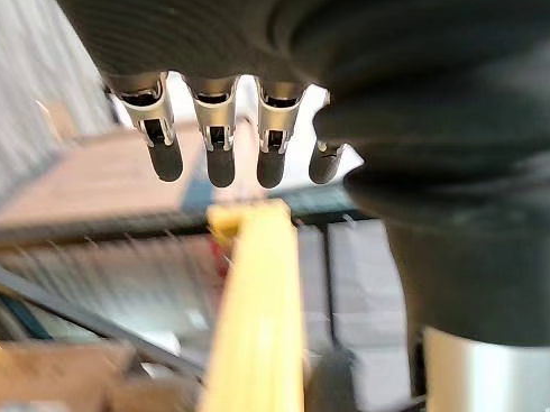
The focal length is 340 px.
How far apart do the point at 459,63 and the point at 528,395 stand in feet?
0.18

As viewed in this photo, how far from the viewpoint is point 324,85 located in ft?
0.23

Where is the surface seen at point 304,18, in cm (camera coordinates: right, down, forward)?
(0.5, -3.1, 5.9)

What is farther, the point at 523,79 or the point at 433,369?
the point at 433,369

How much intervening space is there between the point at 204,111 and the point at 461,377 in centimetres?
12.0

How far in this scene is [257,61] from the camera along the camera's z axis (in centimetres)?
7.8

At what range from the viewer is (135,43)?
2.96 inches

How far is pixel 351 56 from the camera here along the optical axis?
60 millimetres

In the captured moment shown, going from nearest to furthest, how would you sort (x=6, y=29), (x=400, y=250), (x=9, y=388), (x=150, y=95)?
(x=400, y=250), (x=150, y=95), (x=9, y=388), (x=6, y=29)

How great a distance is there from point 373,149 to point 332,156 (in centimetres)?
8.5

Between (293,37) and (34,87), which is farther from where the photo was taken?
(34,87)

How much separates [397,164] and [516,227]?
0.066 ft

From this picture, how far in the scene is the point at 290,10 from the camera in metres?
0.06

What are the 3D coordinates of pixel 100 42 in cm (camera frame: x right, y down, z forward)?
(-3.8, -3.6, 7.5)

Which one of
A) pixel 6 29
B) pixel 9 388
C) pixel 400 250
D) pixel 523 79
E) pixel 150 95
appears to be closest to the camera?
pixel 523 79

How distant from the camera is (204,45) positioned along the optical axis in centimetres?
7.4

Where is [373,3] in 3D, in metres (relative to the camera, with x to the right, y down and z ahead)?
(0.014, -0.029, 0.051)

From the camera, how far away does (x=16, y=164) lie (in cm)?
81.8

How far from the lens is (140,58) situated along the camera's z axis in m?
0.08

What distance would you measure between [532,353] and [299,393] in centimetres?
16.8

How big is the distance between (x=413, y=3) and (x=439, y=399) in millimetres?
73

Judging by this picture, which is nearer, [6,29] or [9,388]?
[9,388]

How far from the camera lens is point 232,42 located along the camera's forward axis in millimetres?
72
